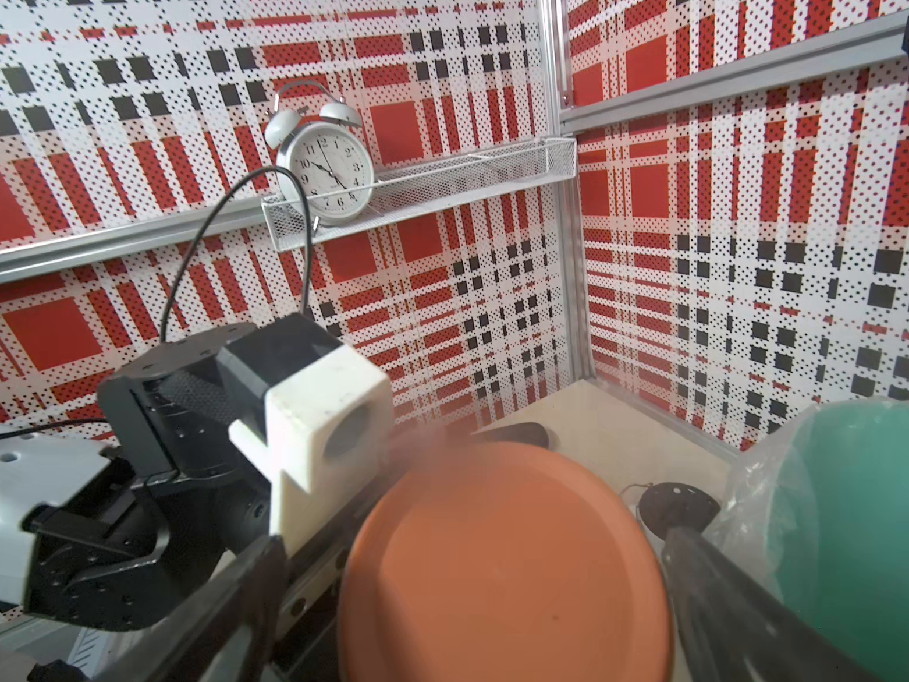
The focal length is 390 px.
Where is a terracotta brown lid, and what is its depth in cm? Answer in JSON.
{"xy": [516, 629], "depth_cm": 8.5}
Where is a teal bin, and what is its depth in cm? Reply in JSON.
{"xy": [873, 518], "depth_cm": 24.3}
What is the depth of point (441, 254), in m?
0.665
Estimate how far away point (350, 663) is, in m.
0.089
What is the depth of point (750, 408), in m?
0.567
